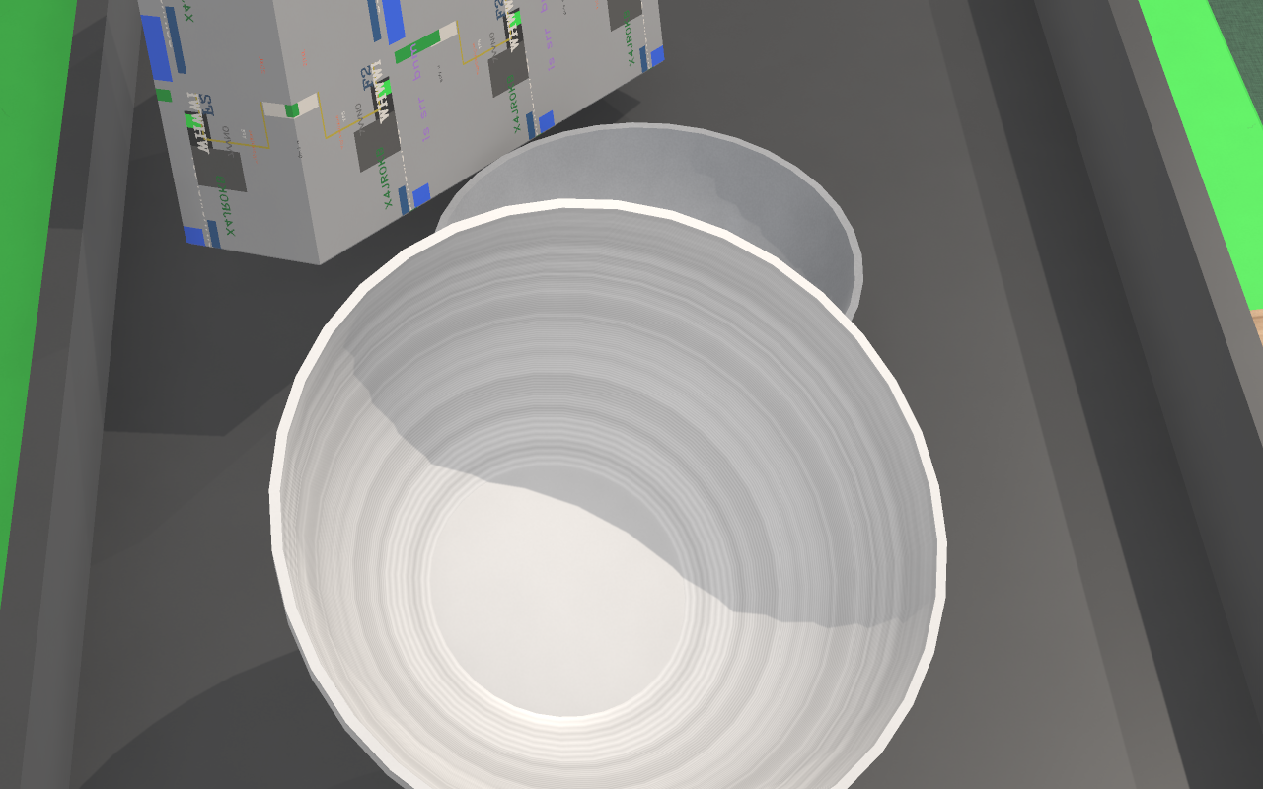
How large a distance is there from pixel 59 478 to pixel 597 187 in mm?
253

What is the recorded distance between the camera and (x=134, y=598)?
84.2 centimetres

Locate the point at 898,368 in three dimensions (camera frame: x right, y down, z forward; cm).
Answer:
(9.7, -1.0, 92.8)

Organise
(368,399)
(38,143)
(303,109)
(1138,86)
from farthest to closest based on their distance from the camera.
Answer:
(38,143) → (1138,86) → (303,109) → (368,399)

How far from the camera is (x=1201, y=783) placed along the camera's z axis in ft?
2.626

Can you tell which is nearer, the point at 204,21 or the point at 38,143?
the point at 204,21

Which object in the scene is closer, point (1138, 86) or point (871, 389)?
point (871, 389)

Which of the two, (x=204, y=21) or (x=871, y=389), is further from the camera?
(x=204, y=21)

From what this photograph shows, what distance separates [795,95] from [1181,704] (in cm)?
32.9

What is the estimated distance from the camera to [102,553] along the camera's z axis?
2.807 ft

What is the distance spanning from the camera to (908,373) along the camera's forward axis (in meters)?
0.927

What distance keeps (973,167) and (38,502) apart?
0.412 metres

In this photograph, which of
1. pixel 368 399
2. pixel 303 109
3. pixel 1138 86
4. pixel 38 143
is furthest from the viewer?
pixel 38 143

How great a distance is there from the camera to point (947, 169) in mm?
1008

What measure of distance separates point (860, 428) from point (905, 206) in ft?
0.767

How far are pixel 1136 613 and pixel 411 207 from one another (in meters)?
0.288

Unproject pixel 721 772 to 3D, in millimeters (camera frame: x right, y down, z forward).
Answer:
(27, 112, 757)

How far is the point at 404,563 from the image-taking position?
775 mm

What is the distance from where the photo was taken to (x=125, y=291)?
0.946 metres

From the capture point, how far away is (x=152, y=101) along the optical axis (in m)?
1.025

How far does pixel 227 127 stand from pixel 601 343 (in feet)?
0.530

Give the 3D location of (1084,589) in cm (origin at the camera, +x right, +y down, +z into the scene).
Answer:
(15.2, 6.5, 85.6)

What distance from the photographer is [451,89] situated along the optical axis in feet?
2.988
